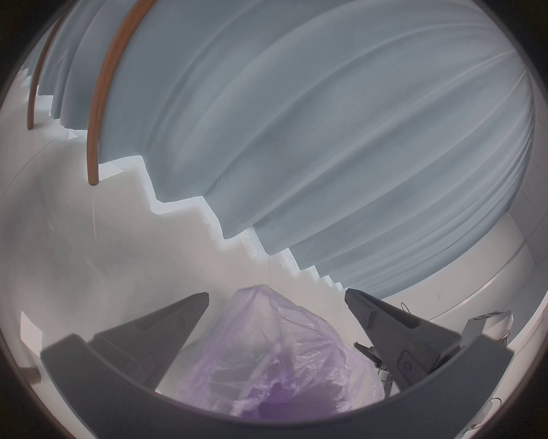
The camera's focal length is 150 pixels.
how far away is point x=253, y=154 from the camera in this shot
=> About 328 mm
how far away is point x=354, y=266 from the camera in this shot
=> About 774 mm
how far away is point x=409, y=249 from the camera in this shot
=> About 664 mm
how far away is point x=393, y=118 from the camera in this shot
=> About 190 mm
